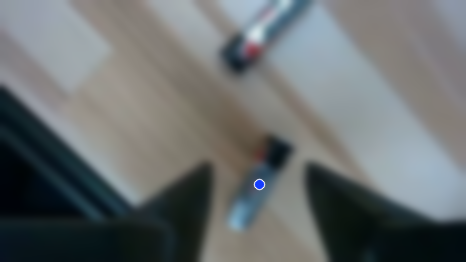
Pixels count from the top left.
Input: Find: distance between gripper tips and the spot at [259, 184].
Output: About 1.1 centimeters
